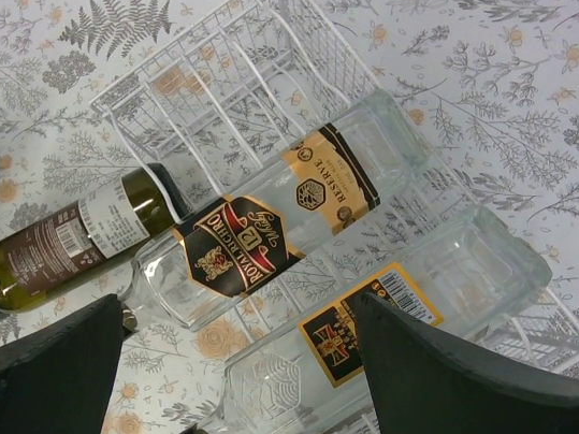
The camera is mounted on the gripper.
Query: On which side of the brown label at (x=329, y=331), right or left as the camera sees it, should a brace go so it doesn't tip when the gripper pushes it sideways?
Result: right
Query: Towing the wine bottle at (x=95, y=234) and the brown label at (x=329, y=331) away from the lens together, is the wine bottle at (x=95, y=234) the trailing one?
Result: no
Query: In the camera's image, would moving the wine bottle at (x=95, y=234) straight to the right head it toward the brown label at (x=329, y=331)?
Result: yes
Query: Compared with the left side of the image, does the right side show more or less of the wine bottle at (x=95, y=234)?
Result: less
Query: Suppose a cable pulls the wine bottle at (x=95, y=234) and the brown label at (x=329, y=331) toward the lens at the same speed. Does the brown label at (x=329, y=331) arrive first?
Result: yes
